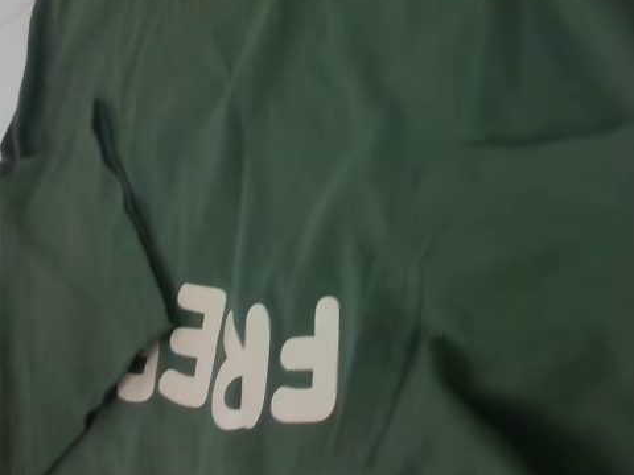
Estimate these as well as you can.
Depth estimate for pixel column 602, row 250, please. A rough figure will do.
22 centimetres.
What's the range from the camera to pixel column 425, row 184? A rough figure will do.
28 centimetres.
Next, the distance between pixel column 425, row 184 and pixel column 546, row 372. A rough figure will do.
8 centimetres.
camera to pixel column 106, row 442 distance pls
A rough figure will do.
39 centimetres.
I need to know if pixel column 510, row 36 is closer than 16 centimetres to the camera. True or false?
False.
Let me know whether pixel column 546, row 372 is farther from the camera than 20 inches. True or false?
False.
